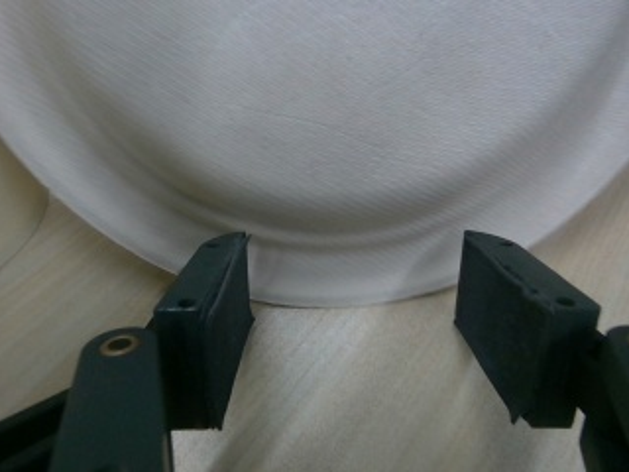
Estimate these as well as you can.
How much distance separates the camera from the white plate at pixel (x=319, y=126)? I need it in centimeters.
9.2 centimeters or so.
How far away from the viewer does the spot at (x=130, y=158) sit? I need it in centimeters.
I'd say 9.5 centimeters.
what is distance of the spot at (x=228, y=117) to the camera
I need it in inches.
It's about 4.1 inches away.
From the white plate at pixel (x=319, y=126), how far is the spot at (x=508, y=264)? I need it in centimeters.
Somewhere around 4.7 centimeters.
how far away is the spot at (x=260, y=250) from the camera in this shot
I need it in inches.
That's 4.0 inches.
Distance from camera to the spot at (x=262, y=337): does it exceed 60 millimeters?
Yes.
